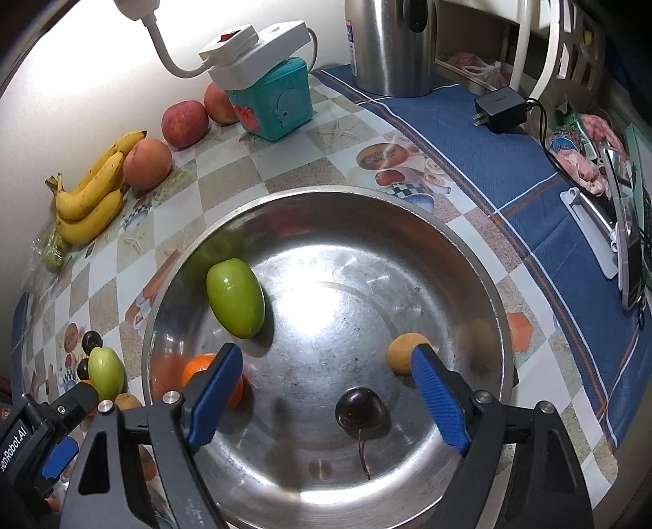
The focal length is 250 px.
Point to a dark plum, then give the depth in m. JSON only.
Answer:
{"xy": [361, 407], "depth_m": 0.120}

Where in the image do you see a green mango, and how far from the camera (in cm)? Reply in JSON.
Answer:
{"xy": [234, 296], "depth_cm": 14.3}

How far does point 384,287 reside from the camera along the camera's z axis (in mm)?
165

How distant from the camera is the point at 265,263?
0.601 ft

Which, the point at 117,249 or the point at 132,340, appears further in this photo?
the point at 117,249

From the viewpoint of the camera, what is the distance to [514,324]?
0.450 ft

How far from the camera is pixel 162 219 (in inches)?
8.92

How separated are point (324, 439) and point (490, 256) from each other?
0.174 meters

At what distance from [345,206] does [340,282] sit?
0.052 m

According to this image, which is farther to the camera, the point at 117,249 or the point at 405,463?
the point at 117,249

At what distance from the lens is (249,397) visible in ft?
0.484

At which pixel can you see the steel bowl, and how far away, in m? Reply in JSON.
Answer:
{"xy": [468, 260], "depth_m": 0.130}

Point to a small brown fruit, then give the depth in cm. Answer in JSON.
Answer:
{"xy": [401, 352], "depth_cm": 13.0}

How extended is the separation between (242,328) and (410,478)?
5.44 inches

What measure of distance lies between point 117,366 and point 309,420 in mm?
173

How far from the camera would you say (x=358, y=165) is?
0.212 metres

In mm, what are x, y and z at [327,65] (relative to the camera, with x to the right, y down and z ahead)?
(6, -399, 338)

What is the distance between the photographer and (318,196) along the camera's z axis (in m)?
0.165

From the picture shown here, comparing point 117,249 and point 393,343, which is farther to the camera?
point 117,249

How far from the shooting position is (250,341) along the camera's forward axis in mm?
163

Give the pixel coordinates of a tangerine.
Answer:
(195,370)

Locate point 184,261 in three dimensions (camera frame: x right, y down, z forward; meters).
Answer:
(-0.100, -0.013, 0.159)
